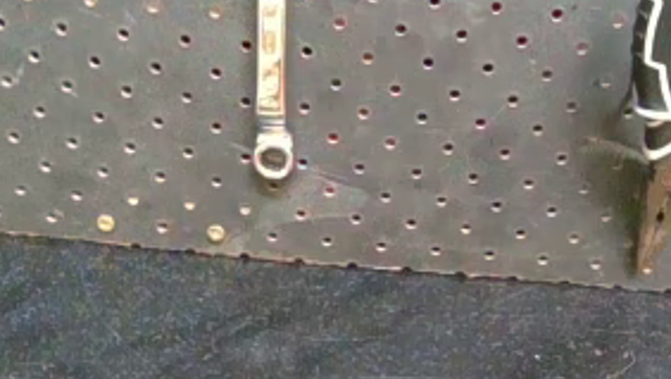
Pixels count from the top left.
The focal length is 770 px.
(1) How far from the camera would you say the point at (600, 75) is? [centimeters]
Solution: Approx. 32.5 centimeters
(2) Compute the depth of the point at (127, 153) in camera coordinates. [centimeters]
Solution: Approx. 36.6 centimeters
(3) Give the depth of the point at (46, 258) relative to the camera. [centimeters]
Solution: Approx. 37.7 centimeters
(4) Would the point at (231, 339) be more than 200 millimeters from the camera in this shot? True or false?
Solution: True
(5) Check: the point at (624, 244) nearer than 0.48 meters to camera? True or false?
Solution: True
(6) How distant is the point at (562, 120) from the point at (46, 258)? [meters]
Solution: Approx. 0.247 meters
